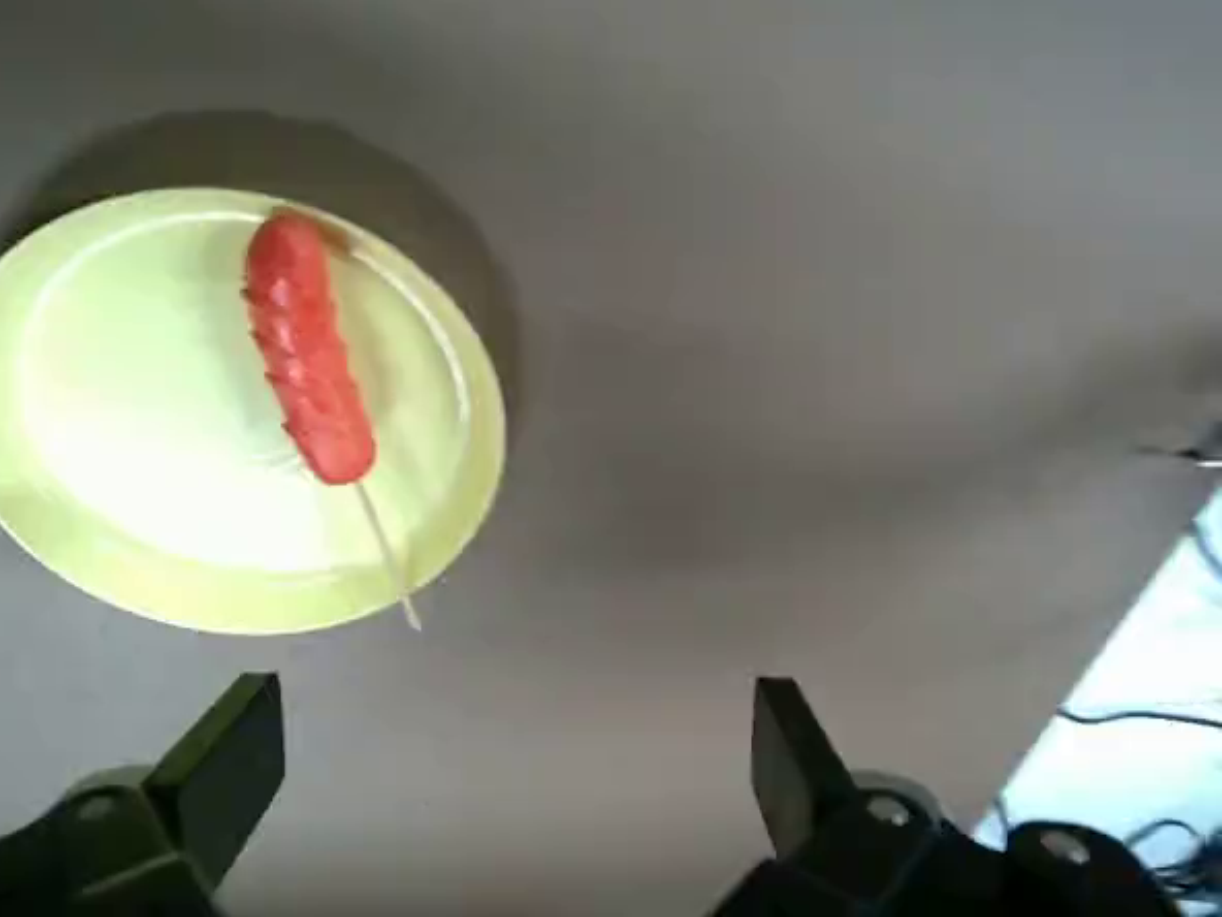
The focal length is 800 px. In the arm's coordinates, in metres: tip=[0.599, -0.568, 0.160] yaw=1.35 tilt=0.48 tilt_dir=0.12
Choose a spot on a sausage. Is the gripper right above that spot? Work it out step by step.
Sausage: at (310, 350)
Where the gripper would land: (472, 349)
Gap right in the image ≈ -0.051 m
Gap up in the image ≈ 0.012 m
Image right, in the arm's axes = (cos(yaw), sin(yaw)) = (cos(1.35), sin(1.35)) = (0.219, 0.976)
Image up, in the arm's axes = (-sin(yaw), cos(yaw)) = (-0.976, 0.219)
Move = gap right * image right + gap up * image up = -0.051 * (0.219, 0.976) + 0.012 * (-0.976, 0.219) = (-0.023, -0.047) m
New position = tip + move = (0.599, -0.568) + (-0.023, -0.047) = (0.576, -0.615) m
Distance to move = sqrt((-0.023)^2 + (-0.047)^2) = 0.052 m
Lined up (within 0.02 m)? 0.052 >= 0.02, so no
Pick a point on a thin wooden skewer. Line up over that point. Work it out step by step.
Thin wooden skewer: at (389, 554)
Where the gripper would land: (472, 349)
Gap right in the image ≈ -0.041 m
Gap up in the image ≈ -0.095 m
Image right, in the arm's axes = (cos(yaw), sin(yaw)) = (cos(1.35), sin(1.35)) = (0.219, 0.976)
Image up, in the arm's axes = (-sin(yaw), cos(yaw)) = (-0.976, 0.219)
Move = gap right * image right + gap up * image up = -0.041 * (0.219, 0.976) + (-0.095) * (-0.976, 0.219) = (0.084, -0.061) m
New position = tip + move = (0.599, -0.568) + (0.084, -0.061) = (0.683, -0.629) m
Distance to move = sqrt(0.084^2 + (-0.061)^2) = 0.104 m
Already lined up (within 0.02 m)? 0.104 >= 0.02, so no
